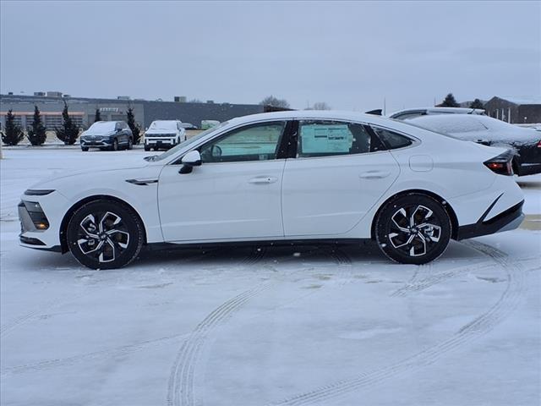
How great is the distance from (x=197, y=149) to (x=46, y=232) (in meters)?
1.61

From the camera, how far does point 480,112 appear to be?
553 inches

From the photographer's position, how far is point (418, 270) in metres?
5.99

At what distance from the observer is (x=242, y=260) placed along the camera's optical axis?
6547 mm

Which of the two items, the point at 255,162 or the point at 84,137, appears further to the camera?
the point at 84,137

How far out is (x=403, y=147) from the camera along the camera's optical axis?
6.24 m

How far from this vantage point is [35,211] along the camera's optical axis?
6223 millimetres

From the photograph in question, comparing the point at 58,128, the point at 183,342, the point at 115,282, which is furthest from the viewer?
the point at 58,128

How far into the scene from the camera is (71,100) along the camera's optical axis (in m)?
70.6

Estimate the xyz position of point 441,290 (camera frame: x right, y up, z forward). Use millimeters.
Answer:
(1382, -706, 5293)

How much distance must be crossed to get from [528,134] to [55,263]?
8456 mm

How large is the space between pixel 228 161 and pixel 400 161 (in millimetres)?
1611

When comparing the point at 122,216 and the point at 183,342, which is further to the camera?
the point at 122,216

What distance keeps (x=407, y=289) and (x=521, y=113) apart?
1165 inches

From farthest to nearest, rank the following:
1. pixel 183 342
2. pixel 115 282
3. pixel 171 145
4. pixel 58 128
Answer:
pixel 58 128 → pixel 171 145 → pixel 115 282 → pixel 183 342

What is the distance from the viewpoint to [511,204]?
20.5 feet

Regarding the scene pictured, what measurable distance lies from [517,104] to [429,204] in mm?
27439

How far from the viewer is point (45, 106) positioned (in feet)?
215

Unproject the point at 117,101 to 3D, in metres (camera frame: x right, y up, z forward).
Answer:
(-14.83, 9.82, 63.72)

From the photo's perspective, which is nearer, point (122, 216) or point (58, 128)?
point (122, 216)

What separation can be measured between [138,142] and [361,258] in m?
36.4

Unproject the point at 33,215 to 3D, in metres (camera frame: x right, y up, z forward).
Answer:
(-2.26, -0.12, 6.25)

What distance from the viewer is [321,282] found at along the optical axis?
18.4 ft
